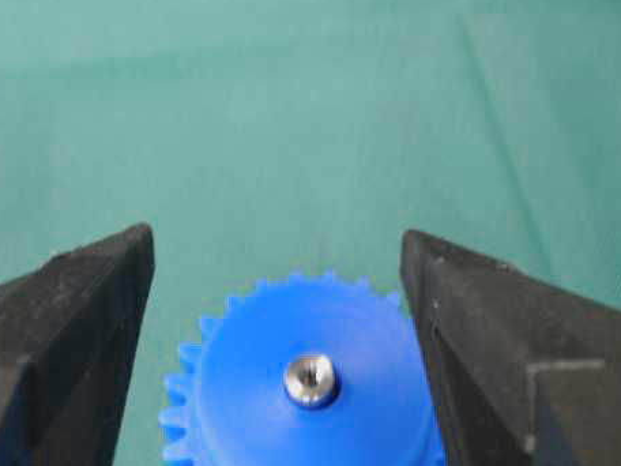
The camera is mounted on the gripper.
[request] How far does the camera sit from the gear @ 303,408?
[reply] roughly 20.9 centimetres
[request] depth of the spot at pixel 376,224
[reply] roughly 29.1 centimetres
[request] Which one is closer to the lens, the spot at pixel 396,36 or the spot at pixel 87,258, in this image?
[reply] the spot at pixel 87,258
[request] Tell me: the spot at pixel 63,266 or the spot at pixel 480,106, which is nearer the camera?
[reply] the spot at pixel 63,266
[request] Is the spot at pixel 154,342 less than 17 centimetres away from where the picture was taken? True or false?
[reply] false
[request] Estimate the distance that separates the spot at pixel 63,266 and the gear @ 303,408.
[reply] roughly 9.7 centimetres
